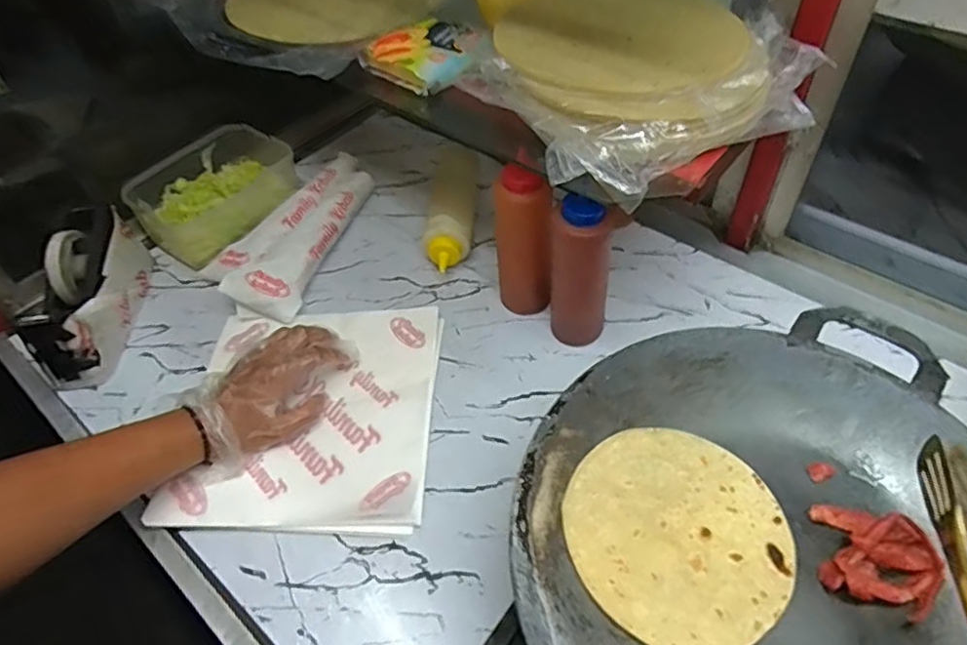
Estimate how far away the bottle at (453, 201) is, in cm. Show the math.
Edges: (458, 145), (442, 273)
Real size ≈ 17.6 cm
Size in pixels = √((458 − 442)² + (273 − 145)²) = 129 px
Focal length ≈ 610 px
Depth = focal length × real size / size in pixels = 610 × 17.6 / 129 = 83.2 cm
